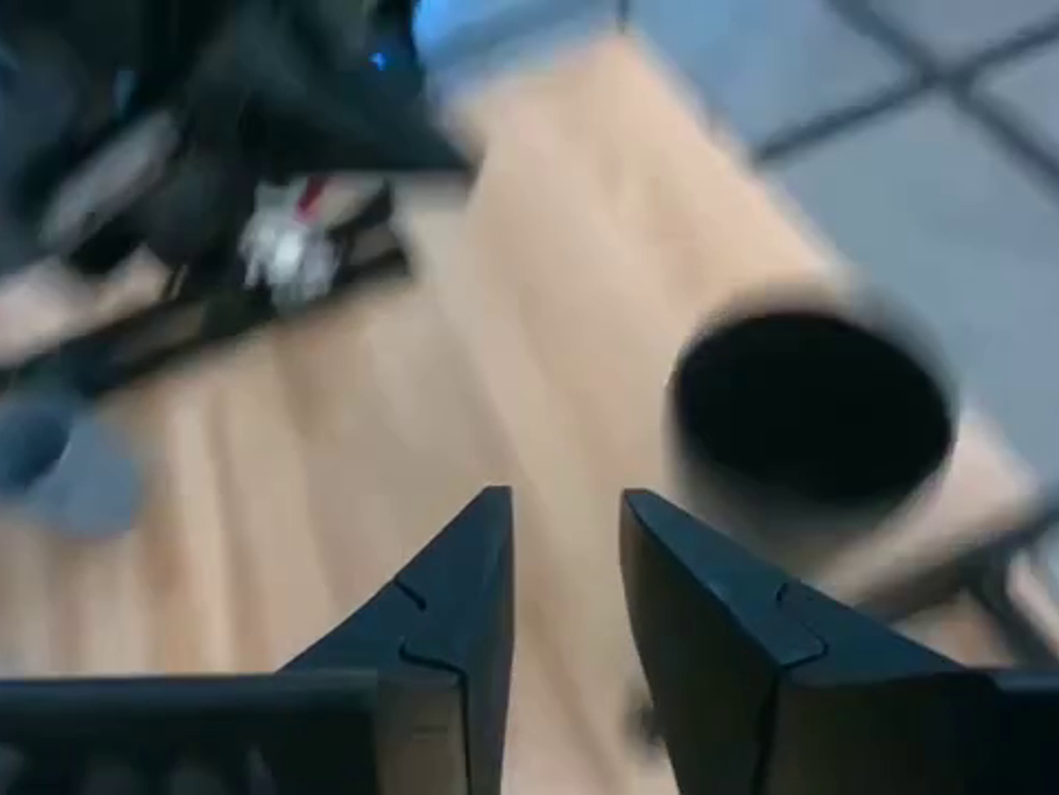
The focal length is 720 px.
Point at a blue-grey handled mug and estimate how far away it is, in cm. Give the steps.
Location: (45, 464)
Edges: (36, 522), (77, 398)
Size in the image = sqrt((77 - 36)^2 + (522 - 398)^2) = 131 px
Physical size: about 9.0 cm
Distance = focal length * physical size / size in the image = 720 * 9.0 / 131 = 49.5 cm
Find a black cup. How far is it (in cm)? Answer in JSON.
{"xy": [815, 416], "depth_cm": 23.3}
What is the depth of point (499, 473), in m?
0.51
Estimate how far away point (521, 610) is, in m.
0.46
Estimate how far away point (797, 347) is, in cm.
22.8
